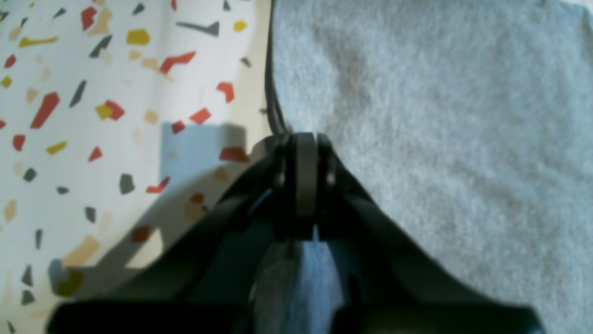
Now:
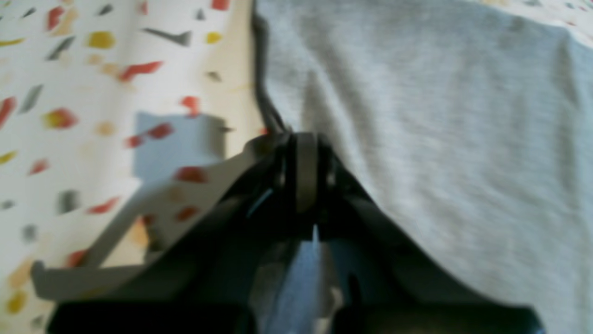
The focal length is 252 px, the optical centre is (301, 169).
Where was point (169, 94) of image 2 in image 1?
[204, 81]
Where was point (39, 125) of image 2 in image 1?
[89, 118]
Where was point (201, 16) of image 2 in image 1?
[227, 7]
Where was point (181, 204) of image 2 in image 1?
[224, 183]
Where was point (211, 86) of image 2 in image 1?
[242, 71]
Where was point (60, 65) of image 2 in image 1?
[103, 62]
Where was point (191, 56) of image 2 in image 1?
[221, 44]
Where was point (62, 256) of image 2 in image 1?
[120, 235]
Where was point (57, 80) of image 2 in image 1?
[102, 75]
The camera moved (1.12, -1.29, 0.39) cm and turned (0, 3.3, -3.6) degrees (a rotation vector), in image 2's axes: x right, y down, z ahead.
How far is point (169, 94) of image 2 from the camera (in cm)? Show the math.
Same point in image 1: (204, 81)
Lens distortion: small
With the camera's turn undone = (204, 81) rotated by (0, -3.3, 3.6) degrees = (193, 72)
Shift in x = 193 - 169 = 24 px
Pixels from centre = 193 - 301 = -108 px
Depth = (focal length · move right - pixels from centre · move ahead) / shift = (252 · 1.12 - (-108) · 0.39) / 24 = (282.24 - (-42.12)) / 24 = 324.36 / 24 = 13.5 cm
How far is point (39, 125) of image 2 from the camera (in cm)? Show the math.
Same point in image 1: (89, 118)
Lens distortion: too large to triangulate
Depth ≈ 12.2 cm
